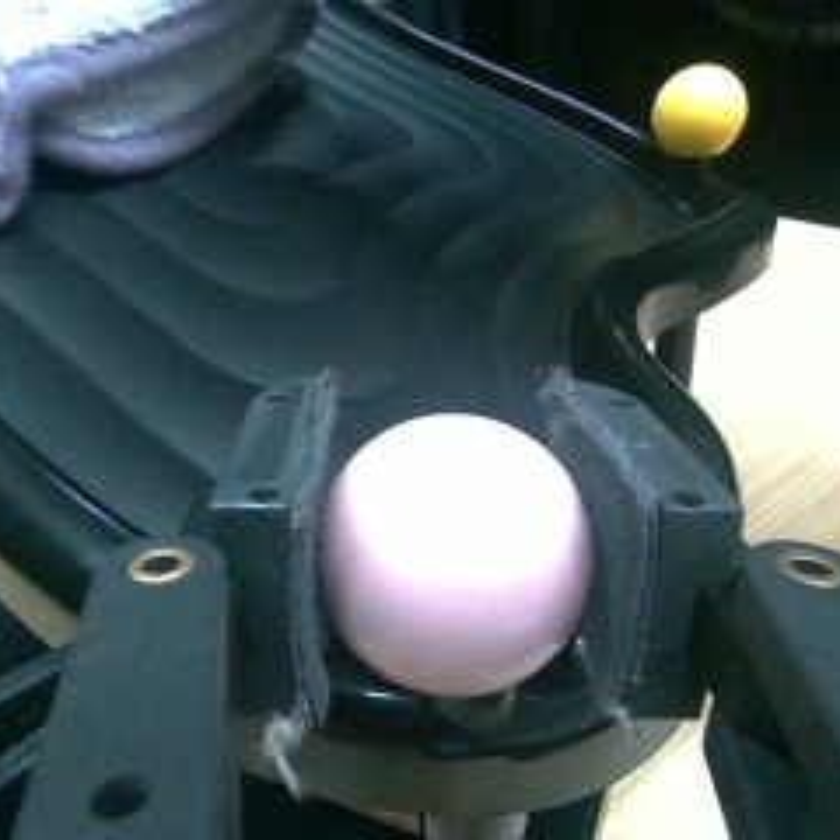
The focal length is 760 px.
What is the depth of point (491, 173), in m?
0.247
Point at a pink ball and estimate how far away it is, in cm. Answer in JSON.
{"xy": [456, 544], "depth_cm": 8.1}
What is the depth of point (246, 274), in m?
0.189
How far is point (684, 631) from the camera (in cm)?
7.7
